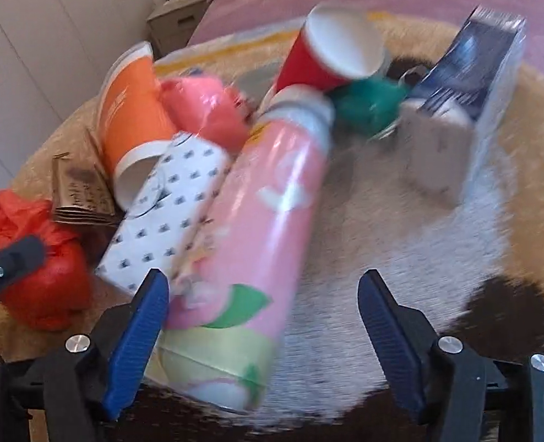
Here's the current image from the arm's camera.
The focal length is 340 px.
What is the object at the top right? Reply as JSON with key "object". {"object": "dark blue and white box"}
Camera distance of the blue-and-white box seen at (x=471, y=95)? Answer in a sentence. The scene depth at the blue-and-white box seen at (x=471, y=95) is 12.8 cm.
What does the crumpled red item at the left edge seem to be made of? Thin plastic
please estimate depth for the pink bottle seen at (x=262, y=233)
Answer in a sentence. In this image, the depth of the pink bottle seen at (x=262, y=233) is roughly 13.3 cm.
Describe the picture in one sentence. A dark two-fingered gripper is over a cluster of colourful items, including a long pink and green bottle-like object, a white patterned box, an orange and white cylinder and crumpled red wrapping, on a worn, patchy surface.
